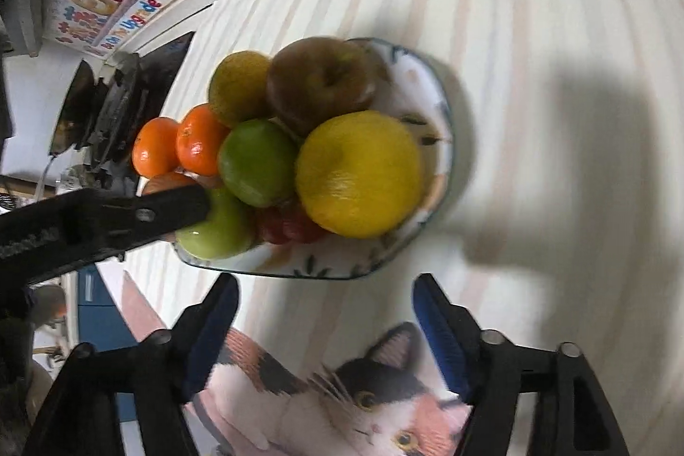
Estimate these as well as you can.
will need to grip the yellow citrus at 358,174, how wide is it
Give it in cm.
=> 6.0 centimetres.
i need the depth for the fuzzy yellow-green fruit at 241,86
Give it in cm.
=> 17.7 centimetres.
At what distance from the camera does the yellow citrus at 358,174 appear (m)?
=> 0.122 metres.
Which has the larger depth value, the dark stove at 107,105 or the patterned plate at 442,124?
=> The dark stove.
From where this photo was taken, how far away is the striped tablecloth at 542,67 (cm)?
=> 13.4 centimetres.
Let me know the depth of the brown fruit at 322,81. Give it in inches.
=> 5.9 inches.
